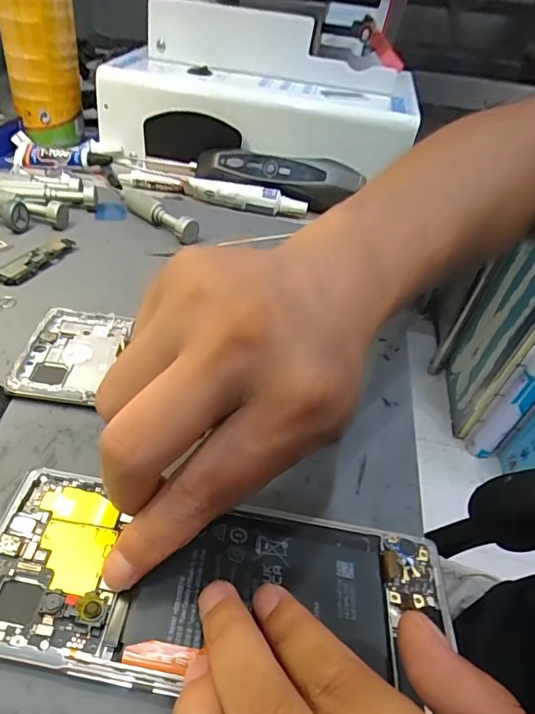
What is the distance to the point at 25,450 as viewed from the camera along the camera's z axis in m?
0.179

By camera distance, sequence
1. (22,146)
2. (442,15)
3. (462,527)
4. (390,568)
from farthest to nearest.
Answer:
1. (442,15)
2. (462,527)
3. (22,146)
4. (390,568)

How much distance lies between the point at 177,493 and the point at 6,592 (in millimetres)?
70

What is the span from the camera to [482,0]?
5.728 feet

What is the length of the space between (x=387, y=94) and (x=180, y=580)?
0.489 m

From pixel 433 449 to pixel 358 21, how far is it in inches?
47.59

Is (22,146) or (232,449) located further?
(22,146)

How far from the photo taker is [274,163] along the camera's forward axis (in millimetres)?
436

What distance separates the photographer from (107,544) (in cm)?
14.5

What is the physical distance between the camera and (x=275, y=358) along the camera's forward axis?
0.126 m

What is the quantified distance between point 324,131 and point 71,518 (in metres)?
0.387

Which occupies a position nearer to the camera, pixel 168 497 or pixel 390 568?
pixel 168 497

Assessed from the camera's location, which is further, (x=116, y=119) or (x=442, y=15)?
(x=442, y=15)

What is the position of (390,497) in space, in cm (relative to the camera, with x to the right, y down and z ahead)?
(5.1, 6.2, 19.7)

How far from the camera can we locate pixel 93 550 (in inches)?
5.61

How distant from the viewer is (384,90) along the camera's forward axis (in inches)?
19.91

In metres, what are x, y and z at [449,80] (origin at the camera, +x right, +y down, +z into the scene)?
(0.417, -0.632, 1.385)

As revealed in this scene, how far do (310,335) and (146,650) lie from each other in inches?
4.10

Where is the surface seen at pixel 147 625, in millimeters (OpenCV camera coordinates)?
(-37, 84, 124)

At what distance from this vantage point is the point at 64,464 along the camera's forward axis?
0.176 m

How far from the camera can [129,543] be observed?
0.418 feet

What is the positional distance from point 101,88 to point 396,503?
45.1cm

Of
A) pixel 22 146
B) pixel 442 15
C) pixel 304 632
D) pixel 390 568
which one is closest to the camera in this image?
pixel 304 632
